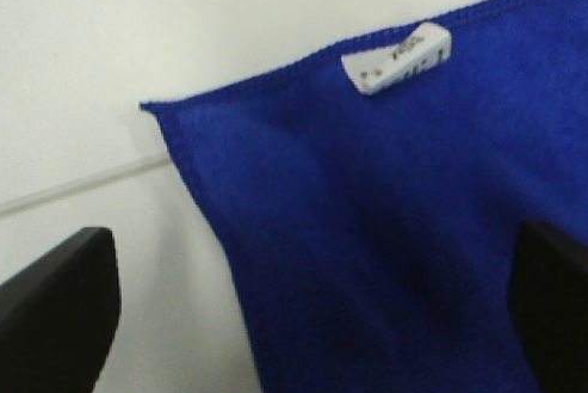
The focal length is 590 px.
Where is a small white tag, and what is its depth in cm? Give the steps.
Position in the image: (396, 59)
Edge pixels: (349, 79), (450, 36)
Apparent size = √((450 − 349)² + (79 − 36)²) = 110 px
True size ≈ 3.3 cm
Depth = focal length × true size / apparent size = 590 × 3.3 / 110 = 17.7 cm
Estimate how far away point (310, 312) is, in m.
0.15
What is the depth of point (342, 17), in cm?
19.5
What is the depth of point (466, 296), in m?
0.15
